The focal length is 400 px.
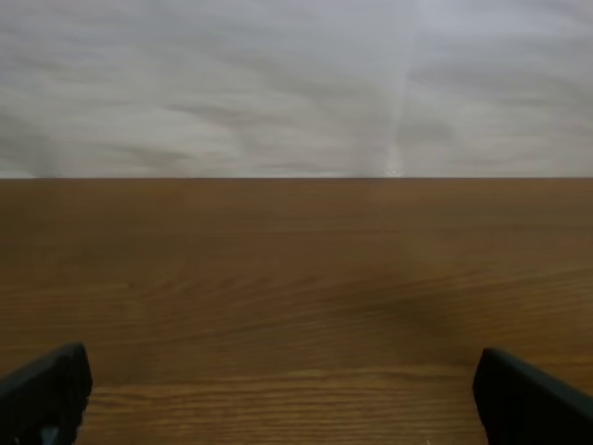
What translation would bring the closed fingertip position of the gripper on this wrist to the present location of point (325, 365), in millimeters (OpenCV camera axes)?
(27, 78, 226)

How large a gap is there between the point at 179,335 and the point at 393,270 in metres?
0.236

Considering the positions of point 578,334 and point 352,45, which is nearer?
point 578,334

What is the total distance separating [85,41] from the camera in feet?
1.690

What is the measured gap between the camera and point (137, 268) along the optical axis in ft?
1.359

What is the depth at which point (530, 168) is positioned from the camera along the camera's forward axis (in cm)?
71.3

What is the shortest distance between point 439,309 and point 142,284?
0.292 metres

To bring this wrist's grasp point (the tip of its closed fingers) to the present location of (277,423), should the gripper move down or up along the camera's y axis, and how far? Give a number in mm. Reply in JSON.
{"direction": "down", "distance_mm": 102}

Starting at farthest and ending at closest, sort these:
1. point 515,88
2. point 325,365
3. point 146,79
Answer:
point 515,88, point 146,79, point 325,365

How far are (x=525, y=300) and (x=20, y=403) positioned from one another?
17.58 inches

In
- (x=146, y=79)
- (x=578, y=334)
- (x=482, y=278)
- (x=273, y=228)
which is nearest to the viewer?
(x=578, y=334)

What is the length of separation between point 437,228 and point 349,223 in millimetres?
117

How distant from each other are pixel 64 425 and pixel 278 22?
0.553 metres

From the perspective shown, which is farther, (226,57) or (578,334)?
(226,57)

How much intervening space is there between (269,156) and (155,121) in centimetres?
17.9

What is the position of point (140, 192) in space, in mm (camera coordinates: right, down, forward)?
(-229, -44, 575)

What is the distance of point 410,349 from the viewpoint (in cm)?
34.4

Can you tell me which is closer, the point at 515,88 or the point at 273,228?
the point at 273,228

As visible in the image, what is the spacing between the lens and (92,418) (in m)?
0.265

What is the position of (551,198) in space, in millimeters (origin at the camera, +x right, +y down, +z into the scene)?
(404, -38, 651)

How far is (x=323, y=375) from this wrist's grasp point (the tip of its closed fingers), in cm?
23.3

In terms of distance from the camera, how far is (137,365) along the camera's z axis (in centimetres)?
30.7

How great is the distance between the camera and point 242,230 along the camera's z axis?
500 millimetres

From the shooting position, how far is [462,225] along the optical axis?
549mm

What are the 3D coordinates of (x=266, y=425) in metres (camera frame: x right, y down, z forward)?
(-0.021, 0.139, 0.272)

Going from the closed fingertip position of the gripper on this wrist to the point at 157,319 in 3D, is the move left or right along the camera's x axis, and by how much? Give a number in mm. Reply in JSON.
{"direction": "left", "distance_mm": 120}

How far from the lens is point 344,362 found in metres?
0.326
